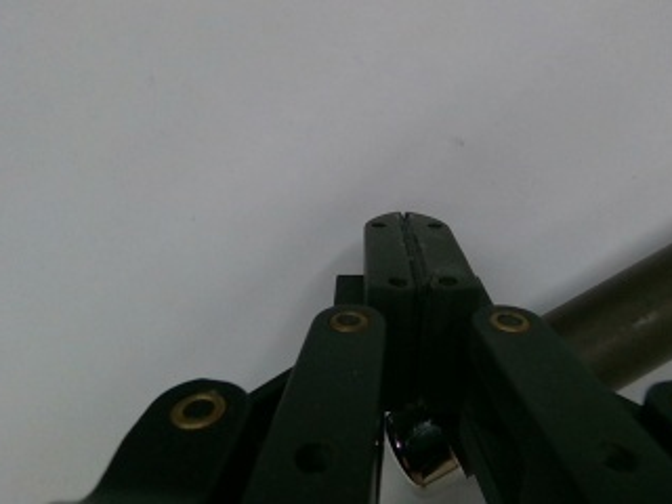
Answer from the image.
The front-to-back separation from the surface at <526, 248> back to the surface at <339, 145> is 23 millimeters.
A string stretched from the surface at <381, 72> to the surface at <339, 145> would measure 27 millimeters.
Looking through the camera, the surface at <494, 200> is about 111 millimeters away.
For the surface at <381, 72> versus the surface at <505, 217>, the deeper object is the surface at <381, 72>.
